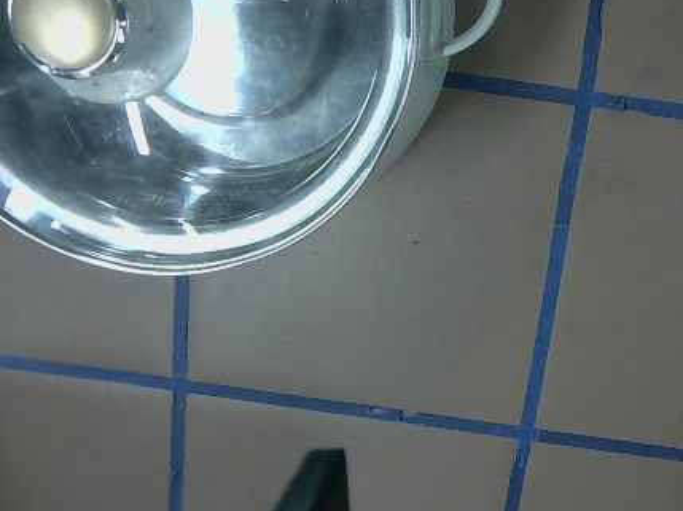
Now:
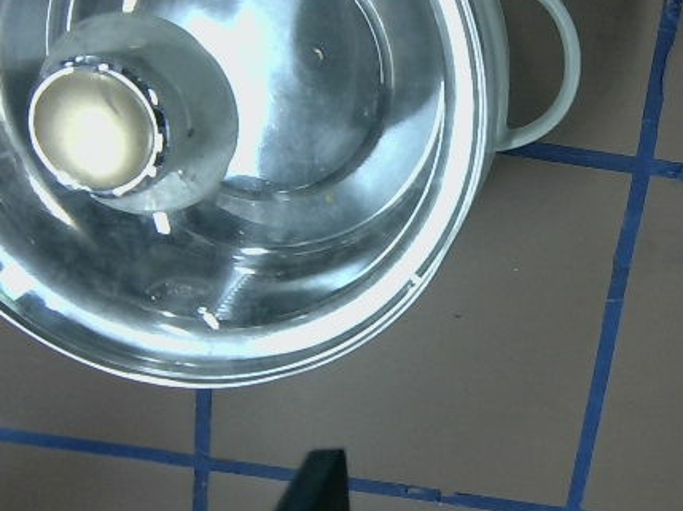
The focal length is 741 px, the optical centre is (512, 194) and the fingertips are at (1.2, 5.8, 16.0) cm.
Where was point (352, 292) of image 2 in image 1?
[302, 191]
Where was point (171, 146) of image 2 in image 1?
[132, 37]
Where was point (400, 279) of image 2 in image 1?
[345, 176]
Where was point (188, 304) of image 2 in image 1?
[157, 210]
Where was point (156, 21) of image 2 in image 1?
out of view
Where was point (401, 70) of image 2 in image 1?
out of view
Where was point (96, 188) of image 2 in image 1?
[65, 69]
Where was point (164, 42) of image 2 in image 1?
out of view
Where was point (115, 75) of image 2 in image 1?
out of view
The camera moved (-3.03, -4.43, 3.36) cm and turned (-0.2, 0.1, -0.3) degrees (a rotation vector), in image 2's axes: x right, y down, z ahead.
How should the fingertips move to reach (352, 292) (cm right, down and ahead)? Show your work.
Match in image 1: (302, 191)
Lens distortion: small
Without the rotation = (302, 191) rotated by (0.2, -0.1, 0.3) degrees = (301, 187)
Disparity in y = 187 - 292 = -105 px
Pixels from centre = 187 - 194 = -7 px
Depth = (focal length * move down - pixels from centre * move ahead) / disparity = (741 * (-4.43) - (-7) * 3.36) / (-105) = (-3282.63 - (-23.52)) / (-105) = -3259.11 / (-105) = 31.0 cm
Right of the camera = (x - centre x) * depth / focal length = (352 - 512) * 31.0 / 741 = -6.7 cm
Down from the camera = (y - centre y) * depth / focal length = (292 - 194) * 31.0 / 741 = 4.1 cm
Offset = (right, down, depth) - fingertips = (-6.7, 4.1, 31.0) - (1.2, 5.8, 16.0) = (-7.9, -1.7, 15.0) cm
Would closing now pinch that exact spot? no
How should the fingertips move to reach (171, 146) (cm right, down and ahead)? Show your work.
Match in image 1: (132, 37)
Lens distortion: small
Without the rotation = (132, 37) rotated by (0.2, -0.1, 0.3) degrees = (131, 32)
Disparity in y = 32 - 146 = -114 px
Pixels from centre = 32 - 194 = -162 px
Depth = (focal length * move down - pixels from centre * move ahead) / disparity = (741 * (-4.43) - (-162) * 3.36) / (-114) = (-3282.63 - (-544.32)) / (-114) = -2738.31 / (-114) = 24.0 cm
Right of the camera = (x - centre x) * depth / focal length = (171 - 512) * 24.0 / 741 = -11.0 cm
Down from the camera = (y - centre y) * depth / focal length = (146 - 194) * 24.0 / 741 = -1.6 cm
Offset = (right, down, depth) - fingertips = (-11.0, -1.6, 24.0) - (1.2, 5.8, 16.0) = (-12.2, -7.4, 8.0) cm
Would closing now pinch that exact spot? no
